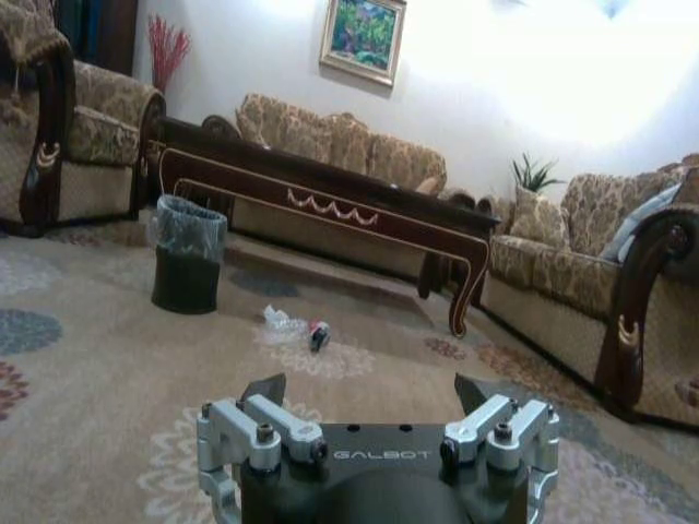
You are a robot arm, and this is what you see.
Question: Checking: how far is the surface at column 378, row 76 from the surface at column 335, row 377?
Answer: ~10.0 feet

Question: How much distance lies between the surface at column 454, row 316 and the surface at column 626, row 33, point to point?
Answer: ~10.9 feet

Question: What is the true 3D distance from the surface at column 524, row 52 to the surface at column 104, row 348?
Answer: ~13.6 feet

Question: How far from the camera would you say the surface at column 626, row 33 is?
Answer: ~11.4 feet

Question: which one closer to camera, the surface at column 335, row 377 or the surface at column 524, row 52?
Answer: the surface at column 335, row 377

